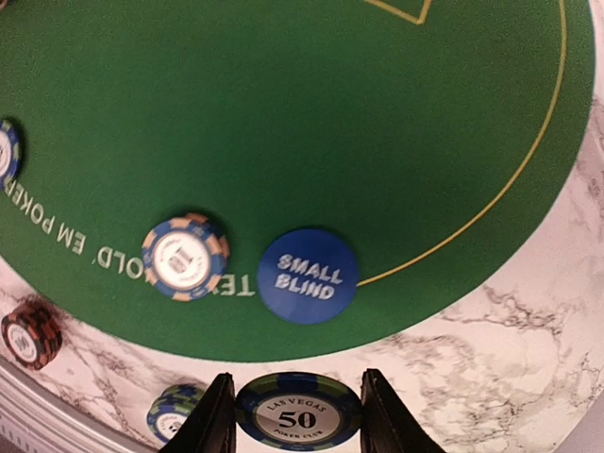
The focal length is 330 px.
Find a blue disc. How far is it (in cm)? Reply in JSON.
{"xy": [309, 268], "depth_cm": 15.2}
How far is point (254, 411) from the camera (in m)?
0.086
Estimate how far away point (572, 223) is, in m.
0.161
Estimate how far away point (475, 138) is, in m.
0.146
